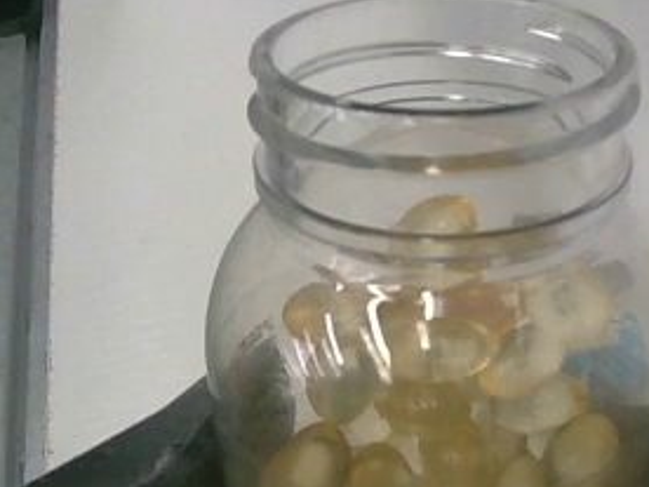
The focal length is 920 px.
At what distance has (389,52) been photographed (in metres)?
0.099

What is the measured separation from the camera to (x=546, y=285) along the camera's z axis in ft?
0.253

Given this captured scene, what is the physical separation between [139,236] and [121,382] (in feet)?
0.225

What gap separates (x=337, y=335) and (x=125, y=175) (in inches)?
14.88

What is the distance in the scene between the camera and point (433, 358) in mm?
77

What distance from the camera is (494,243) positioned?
7.3cm

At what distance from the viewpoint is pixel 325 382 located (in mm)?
81

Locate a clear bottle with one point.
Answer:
(443, 104)

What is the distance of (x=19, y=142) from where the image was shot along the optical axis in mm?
470

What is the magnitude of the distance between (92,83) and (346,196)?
1.387 feet

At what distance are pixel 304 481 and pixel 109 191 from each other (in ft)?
1.217

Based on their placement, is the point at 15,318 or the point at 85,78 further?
the point at 85,78

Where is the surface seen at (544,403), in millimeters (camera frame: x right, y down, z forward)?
(19, 14, 79)

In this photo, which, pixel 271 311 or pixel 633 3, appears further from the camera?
pixel 633 3

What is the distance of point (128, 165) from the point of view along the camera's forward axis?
0.446 meters

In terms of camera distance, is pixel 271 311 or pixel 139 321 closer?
pixel 271 311

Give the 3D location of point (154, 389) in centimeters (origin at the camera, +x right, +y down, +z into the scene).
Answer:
(-6.9, 6.0, 39.1)

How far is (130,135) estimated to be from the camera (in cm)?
45.4
